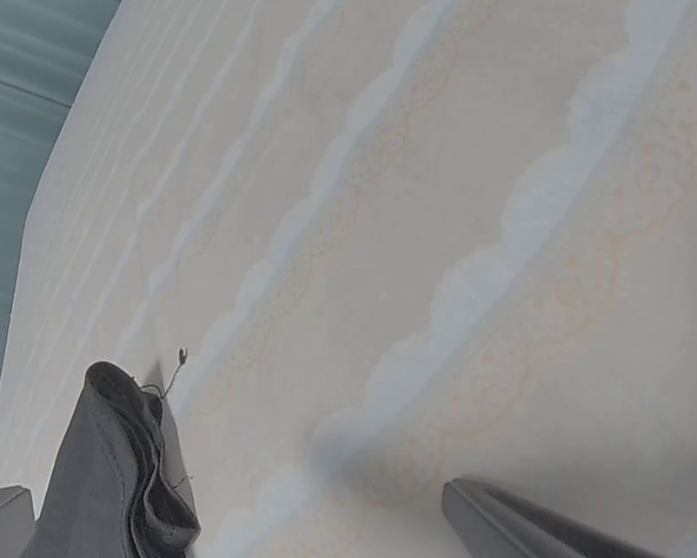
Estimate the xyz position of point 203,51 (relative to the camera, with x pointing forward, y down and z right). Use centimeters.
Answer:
(29.8, -16.9, -10.0)

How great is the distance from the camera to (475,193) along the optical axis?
11.9 cm

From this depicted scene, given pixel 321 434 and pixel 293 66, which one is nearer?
pixel 321 434

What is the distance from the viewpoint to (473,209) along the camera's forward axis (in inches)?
4.67

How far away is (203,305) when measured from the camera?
0.199 m

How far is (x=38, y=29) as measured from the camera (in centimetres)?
109.5

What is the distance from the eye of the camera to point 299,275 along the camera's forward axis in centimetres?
15.9

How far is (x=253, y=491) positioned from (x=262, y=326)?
0.060m

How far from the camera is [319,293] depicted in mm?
151

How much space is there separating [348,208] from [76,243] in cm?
42.1

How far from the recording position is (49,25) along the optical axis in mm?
1106

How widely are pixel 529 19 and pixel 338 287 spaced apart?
0.320 feet

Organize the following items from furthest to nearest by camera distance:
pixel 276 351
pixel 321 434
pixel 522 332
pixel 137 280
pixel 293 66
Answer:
pixel 137 280 → pixel 293 66 → pixel 276 351 → pixel 321 434 → pixel 522 332

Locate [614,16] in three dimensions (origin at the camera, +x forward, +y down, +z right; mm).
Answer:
(100, -63, 70)

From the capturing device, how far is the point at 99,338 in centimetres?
30.1

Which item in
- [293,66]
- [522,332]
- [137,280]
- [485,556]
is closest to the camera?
[485,556]

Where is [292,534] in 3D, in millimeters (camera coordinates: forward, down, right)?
(128, 78, -14)

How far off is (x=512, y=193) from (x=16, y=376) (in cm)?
71.8

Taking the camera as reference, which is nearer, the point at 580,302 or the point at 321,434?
the point at 580,302

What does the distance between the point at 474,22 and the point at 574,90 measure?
0.045 m

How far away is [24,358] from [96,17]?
121.4cm

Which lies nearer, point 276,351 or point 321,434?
point 321,434

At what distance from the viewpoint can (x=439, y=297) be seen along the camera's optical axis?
4.69 inches
